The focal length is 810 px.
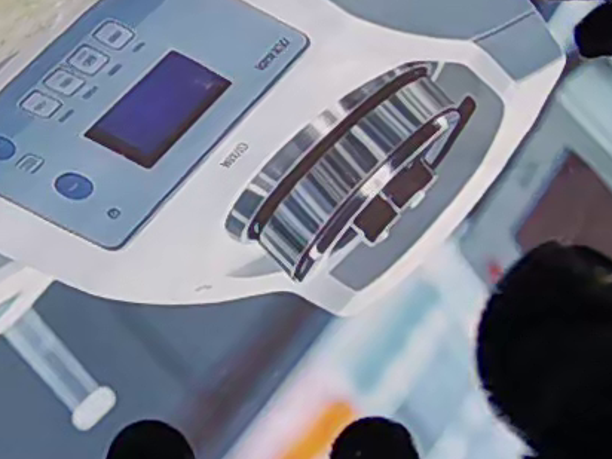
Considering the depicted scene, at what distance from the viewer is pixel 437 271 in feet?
2.682

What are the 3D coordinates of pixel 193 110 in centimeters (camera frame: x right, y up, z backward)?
(-10.3, 10.7, -72.9)

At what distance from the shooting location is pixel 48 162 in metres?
0.637

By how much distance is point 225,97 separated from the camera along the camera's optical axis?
0.753 meters

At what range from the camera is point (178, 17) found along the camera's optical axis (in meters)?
0.756

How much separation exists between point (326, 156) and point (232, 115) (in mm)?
101

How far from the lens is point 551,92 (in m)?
1.011

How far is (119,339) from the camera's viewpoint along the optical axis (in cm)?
62.0

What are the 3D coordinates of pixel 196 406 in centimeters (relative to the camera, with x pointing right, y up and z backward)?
(-8.8, -13.9, -63.8)

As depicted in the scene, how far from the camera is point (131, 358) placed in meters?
0.621

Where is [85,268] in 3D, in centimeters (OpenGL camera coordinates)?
(-17.5, -3.1, -62.4)

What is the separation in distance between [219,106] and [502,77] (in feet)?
1.226

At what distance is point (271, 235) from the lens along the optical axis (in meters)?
0.727

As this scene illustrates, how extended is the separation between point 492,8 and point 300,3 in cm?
26.9

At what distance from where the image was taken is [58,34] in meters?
0.672

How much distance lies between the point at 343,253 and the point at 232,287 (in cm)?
12.2

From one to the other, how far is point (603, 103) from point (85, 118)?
2.154 feet
